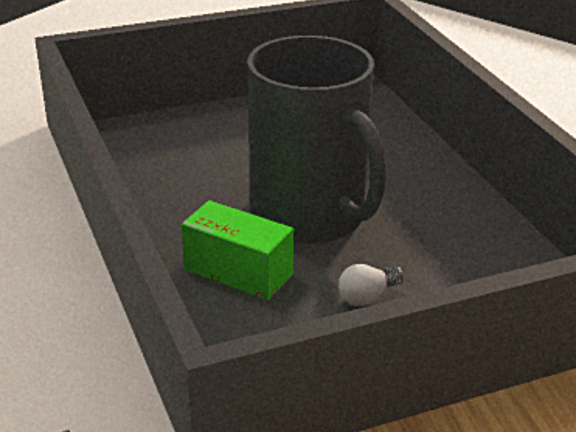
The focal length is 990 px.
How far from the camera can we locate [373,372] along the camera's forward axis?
0.507m

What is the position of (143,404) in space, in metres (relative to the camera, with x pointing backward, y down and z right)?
(-0.545, 0.104, -0.080)

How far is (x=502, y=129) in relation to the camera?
70.3 centimetres

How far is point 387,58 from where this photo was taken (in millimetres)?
855

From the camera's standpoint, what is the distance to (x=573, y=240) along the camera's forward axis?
64.7 centimetres

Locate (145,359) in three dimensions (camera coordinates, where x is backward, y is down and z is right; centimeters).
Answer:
(-57.3, 8.3, -8.3)

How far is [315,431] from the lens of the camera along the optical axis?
51.5 centimetres

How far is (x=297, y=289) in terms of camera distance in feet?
2.052

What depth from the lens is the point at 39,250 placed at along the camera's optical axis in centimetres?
66.4

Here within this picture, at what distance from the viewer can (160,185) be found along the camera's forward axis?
0.726m

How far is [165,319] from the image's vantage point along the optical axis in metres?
0.488

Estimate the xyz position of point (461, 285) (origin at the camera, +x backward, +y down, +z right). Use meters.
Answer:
(-0.514, 0.036, 0.091)
